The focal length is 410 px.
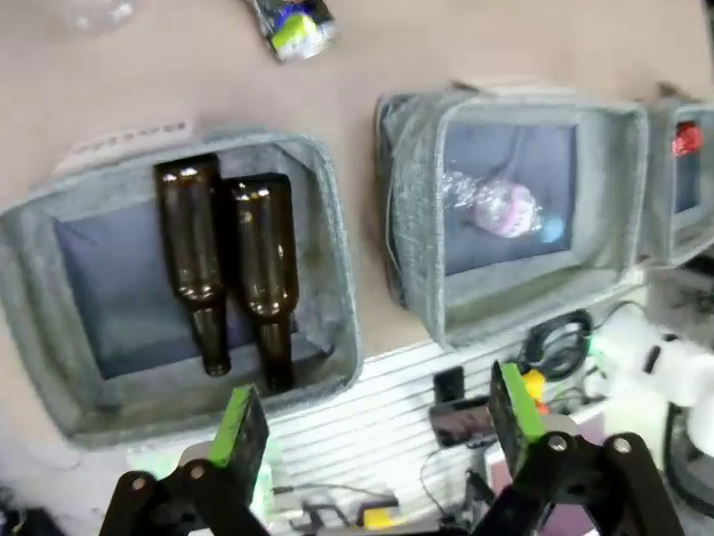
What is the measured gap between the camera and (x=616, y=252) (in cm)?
44.8

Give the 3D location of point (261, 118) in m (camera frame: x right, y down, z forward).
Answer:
(-0.084, -0.131, 0.340)

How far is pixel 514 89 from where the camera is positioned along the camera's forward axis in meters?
0.357

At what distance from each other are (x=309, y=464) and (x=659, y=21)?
3.088ft

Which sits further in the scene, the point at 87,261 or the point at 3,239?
the point at 87,261

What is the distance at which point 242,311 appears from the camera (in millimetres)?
355

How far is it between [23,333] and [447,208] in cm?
39.1

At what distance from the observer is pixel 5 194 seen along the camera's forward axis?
27.7 cm

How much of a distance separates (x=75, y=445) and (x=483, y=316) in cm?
41.1

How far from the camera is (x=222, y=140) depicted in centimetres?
26.4

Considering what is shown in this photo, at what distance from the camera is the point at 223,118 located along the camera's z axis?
0.330 m

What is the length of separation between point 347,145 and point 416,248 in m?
0.117

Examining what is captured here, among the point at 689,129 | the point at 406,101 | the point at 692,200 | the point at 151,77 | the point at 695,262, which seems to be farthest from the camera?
the point at 695,262

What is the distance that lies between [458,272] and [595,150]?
23.3cm

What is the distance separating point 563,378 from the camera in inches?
28.48

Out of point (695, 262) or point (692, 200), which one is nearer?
point (692, 200)

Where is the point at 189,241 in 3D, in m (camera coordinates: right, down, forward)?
(-0.127, -0.020, 0.295)

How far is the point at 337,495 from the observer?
25.98 inches

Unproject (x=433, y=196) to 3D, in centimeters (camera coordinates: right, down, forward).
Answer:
(5.5, -5.2, 29.5)

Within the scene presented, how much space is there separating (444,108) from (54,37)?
1.132 ft

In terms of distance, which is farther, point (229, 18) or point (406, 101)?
point (406, 101)

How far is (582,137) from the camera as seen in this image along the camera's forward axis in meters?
0.431

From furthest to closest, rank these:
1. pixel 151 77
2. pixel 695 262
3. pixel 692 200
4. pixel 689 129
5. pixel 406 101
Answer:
pixel 695 262, pixel 692 200, pixel 689 129, pixel 406 101, pixel 151 77
